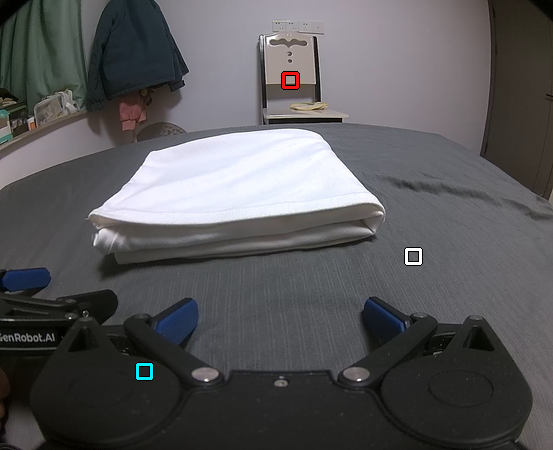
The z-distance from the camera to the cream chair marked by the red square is 1312mm.
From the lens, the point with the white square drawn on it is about 169mm away.
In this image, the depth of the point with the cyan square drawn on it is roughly 55mm.
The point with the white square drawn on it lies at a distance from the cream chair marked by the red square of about 1487mm.
